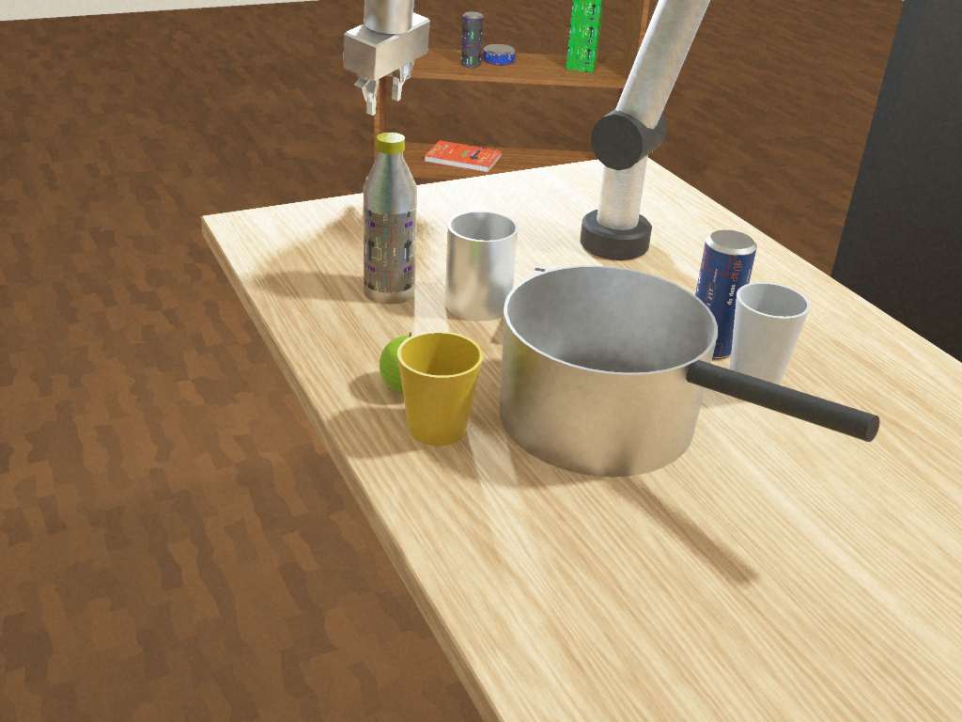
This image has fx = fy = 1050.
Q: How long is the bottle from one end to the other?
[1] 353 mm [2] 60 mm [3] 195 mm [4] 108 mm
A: [3] 195 mm
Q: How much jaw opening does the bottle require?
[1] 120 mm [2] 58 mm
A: [2] 58 mm
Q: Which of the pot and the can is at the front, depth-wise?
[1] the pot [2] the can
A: [1] the pot
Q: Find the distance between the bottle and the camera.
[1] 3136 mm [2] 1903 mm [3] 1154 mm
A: [3] 1154 mm
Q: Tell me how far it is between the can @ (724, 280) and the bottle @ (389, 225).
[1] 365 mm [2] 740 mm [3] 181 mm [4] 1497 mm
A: [1] 365 mm
